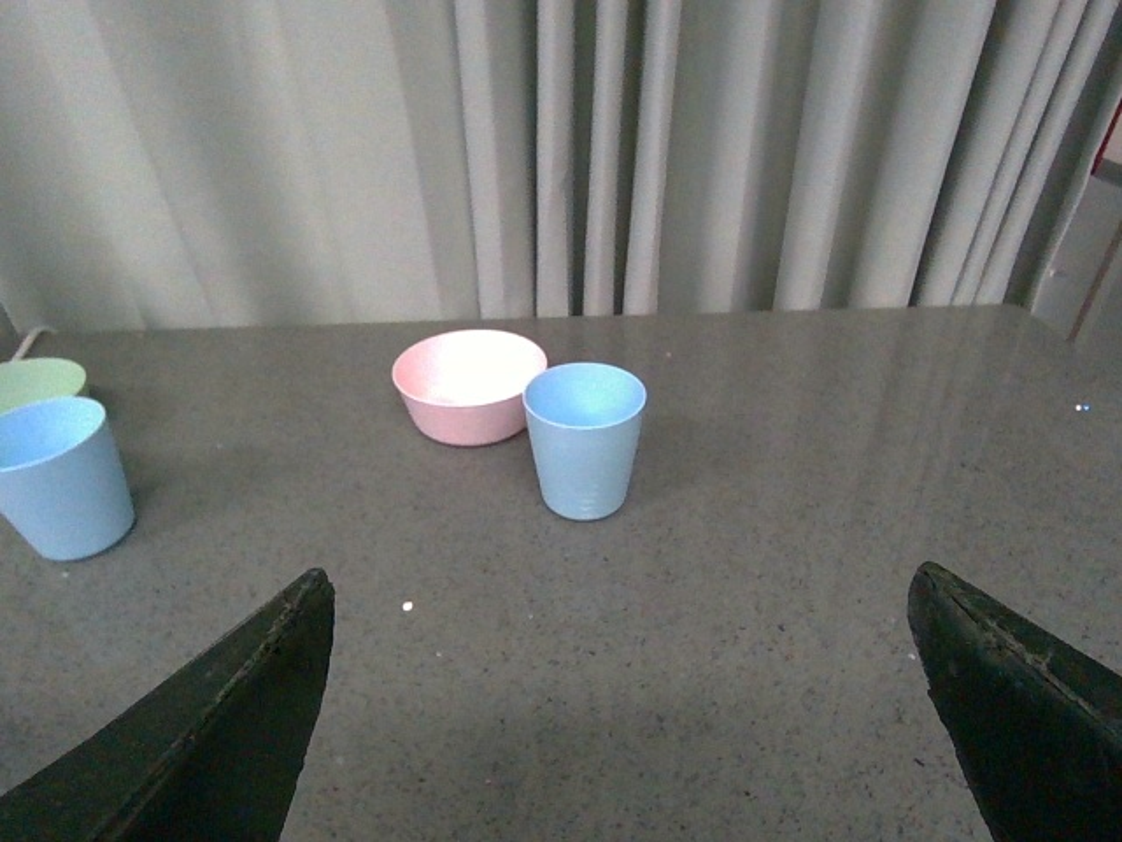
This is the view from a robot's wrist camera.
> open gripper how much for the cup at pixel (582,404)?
2.5 inches.
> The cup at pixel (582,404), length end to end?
4.0 inches.
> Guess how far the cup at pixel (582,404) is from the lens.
18.5 inches.
